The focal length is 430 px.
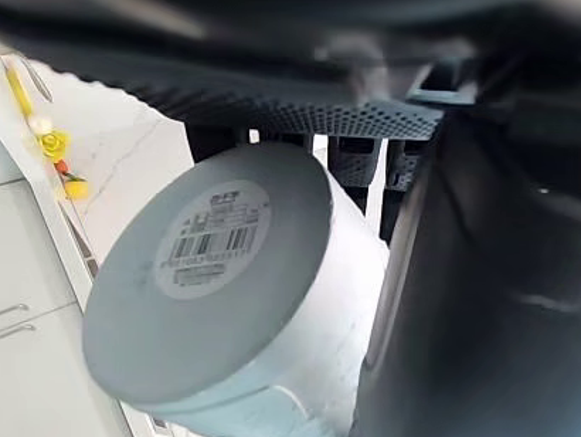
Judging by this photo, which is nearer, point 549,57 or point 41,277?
point 549,57

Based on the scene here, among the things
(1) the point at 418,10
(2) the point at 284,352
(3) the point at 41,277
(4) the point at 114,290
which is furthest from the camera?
(3) the point at 41,277

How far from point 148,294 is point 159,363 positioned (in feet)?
0.060

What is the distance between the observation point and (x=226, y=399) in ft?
0.265

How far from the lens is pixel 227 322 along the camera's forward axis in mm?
84

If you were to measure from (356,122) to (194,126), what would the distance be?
0.153ft

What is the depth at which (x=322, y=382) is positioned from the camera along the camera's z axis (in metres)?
0.086

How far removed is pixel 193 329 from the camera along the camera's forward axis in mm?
88

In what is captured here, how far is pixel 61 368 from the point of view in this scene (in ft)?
4.257

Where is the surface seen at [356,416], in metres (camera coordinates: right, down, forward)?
(0.012, 0.037, 0.077)

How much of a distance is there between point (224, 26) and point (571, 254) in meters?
0.045

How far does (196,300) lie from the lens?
9.2 cm

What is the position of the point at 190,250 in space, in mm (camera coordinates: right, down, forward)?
(-22, 7, 102)

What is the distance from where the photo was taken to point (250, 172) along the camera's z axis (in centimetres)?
10.6

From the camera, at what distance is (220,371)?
79mm

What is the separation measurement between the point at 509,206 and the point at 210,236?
7.1 cm

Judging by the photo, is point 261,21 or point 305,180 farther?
point 305,180

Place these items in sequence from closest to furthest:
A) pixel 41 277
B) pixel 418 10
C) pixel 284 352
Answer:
pixel 418 10 → pixel 284 352 → pixel 41 277

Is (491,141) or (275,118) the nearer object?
(491,141)

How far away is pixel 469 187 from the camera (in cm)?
4.7

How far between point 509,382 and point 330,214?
0.152ft

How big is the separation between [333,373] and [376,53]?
64mm

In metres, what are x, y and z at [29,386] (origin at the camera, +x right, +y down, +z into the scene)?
(-0.700, 0.458, 1.275)
